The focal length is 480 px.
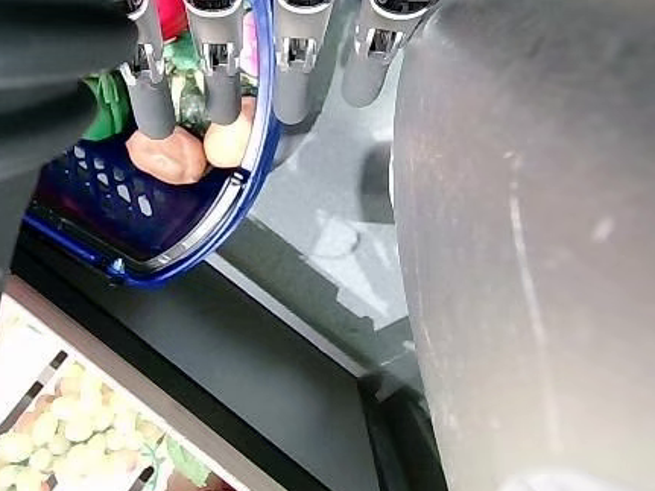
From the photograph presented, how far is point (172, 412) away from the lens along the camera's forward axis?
432mm

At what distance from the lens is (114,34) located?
59mm

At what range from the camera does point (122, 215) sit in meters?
0.526

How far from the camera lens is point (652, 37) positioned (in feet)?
0.354

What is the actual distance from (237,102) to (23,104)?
5.20 inches

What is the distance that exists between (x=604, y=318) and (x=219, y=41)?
119mm

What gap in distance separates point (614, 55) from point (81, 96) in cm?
11.8

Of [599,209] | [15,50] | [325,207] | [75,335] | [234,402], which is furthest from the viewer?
[325,207]

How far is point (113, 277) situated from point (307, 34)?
408mm

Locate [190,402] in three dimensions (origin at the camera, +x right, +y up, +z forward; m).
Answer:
(-0.135, -0.153, 0.464)

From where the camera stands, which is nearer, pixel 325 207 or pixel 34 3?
pixel 34 3

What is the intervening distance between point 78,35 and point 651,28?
0.101m

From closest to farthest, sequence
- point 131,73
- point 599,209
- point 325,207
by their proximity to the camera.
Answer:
point 599,209
point 131,73
point 325,207

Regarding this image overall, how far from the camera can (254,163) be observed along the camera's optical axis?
0.393m

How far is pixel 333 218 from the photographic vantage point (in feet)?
2.638

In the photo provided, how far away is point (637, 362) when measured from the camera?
98 mm

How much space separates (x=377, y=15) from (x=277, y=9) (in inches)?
1.16

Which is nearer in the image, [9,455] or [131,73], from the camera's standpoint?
[131,73]

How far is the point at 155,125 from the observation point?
0.169m

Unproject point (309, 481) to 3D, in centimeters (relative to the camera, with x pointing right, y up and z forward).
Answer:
(-2.1, -23.6, 49.9)

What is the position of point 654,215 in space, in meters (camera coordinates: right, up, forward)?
(0.060, 0.006, 0.102)

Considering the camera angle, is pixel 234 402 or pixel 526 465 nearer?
pixel 526 465

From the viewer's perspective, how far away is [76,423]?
1.555 feet
